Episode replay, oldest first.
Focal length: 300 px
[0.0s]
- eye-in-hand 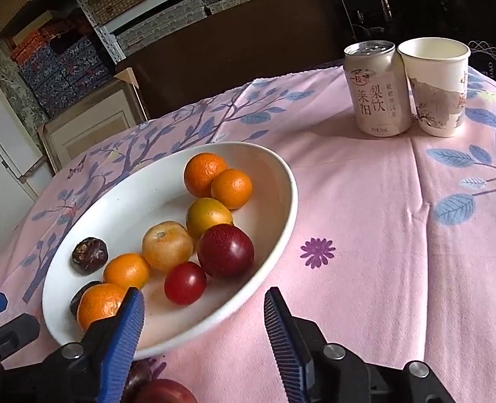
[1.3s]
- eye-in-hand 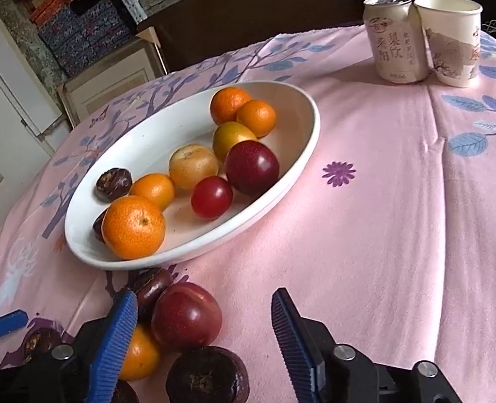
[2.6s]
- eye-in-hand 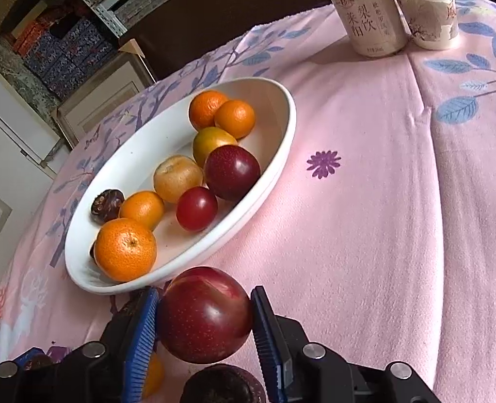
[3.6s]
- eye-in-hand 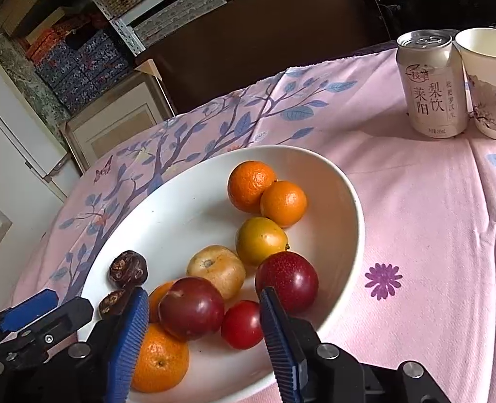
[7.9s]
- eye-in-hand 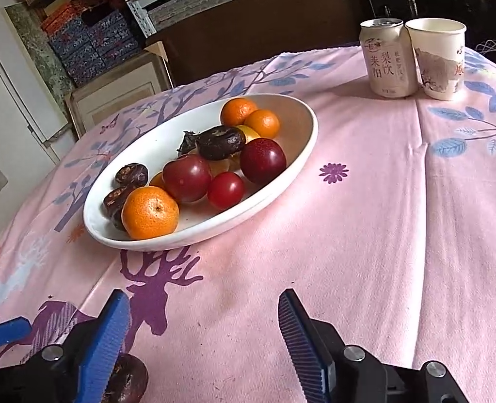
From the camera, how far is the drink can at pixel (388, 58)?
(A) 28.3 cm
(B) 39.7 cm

A

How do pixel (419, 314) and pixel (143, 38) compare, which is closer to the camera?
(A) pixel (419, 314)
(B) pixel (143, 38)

A

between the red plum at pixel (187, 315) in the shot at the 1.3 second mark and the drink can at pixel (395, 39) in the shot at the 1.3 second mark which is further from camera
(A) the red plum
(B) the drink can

B

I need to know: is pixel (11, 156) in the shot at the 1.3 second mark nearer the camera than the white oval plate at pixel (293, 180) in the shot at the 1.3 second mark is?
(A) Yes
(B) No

B

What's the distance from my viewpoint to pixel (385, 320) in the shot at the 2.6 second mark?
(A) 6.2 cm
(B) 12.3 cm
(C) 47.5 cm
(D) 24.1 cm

B

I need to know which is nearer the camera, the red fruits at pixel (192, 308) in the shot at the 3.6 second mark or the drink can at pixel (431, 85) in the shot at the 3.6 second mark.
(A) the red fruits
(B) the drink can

A

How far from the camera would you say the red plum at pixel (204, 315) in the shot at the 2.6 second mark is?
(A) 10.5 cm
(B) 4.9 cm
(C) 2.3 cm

A

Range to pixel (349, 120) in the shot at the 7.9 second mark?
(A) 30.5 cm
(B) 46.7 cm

A

